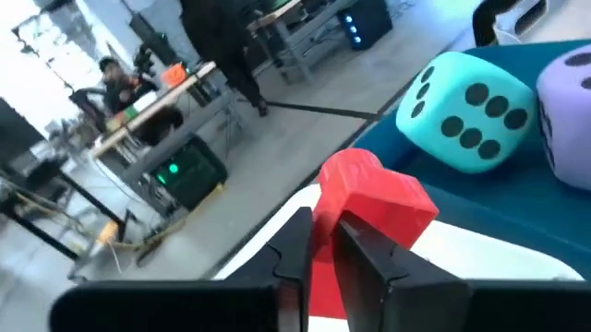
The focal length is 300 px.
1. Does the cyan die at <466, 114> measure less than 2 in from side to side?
No
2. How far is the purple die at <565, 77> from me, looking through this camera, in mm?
Looks like 195 mm.
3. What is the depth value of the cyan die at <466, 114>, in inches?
9.2 in from the camera.
